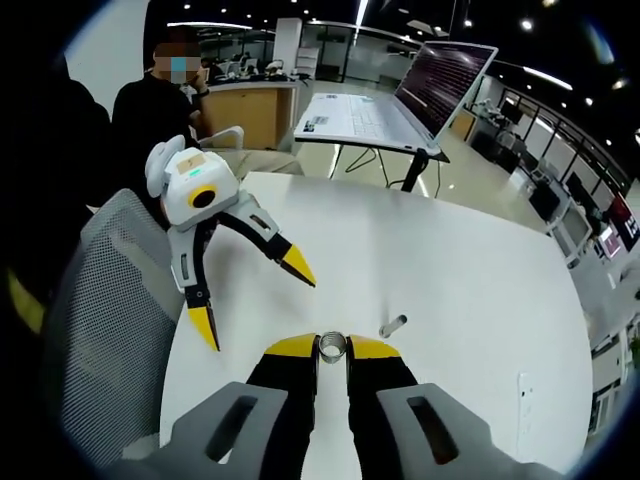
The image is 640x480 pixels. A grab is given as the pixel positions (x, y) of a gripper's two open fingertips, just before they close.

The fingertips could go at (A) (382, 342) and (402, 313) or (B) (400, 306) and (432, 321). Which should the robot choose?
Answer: A

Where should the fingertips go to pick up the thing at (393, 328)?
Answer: [[391, 339], [394, 316]]

